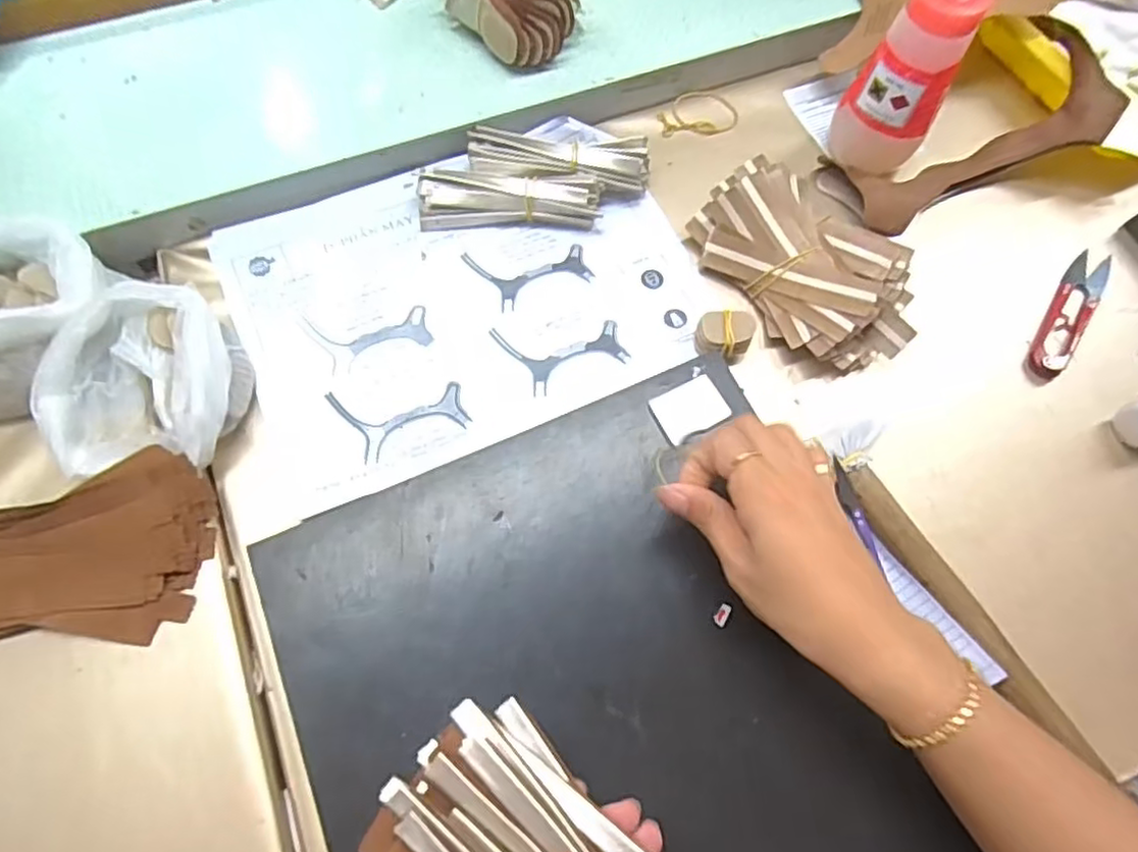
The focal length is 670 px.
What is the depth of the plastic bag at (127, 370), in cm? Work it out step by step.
Opposite edges: (32, 380), (254, 380)
Physical span ≈ 13.2 cm
Span in pixels = 254 - 32 = 222 px
Distance from the camera = focal length × physical span / span in pixels = 670 × 13.2 / 222 = 39.8 cm
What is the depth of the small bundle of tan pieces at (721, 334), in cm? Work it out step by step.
Opposite edges: (694, 334), (754, 334)
Physical span ≈ 3.9 cm
Span in pixels = 754 - 694 = 60 px
Distance from the camera = focal length × physical span / span in pixels = 670 × 3.9 / 60 = 43.5 cm
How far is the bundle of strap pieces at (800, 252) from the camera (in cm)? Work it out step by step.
Opposite edges: (702, 205), (911, 340)
Physical span ≈ 16.7 cm
Span in pixels = √((911 - 702)² + (340 - 205)²) = 249 px
Distance from the camera = focal length × physical span / span in pixels = 670 × 16.7 / 249 = 44.9 cm
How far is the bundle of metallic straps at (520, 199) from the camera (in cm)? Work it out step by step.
Opposite edges: (417, 199), (597, 199)
Physical span ≈ 12.6 cm
Span in pixels = 597 - 417 = 180 px
Distance from the camera = focal length × physical span / span in pixels = 670 × 12.6 / 180 = 46.9 cm
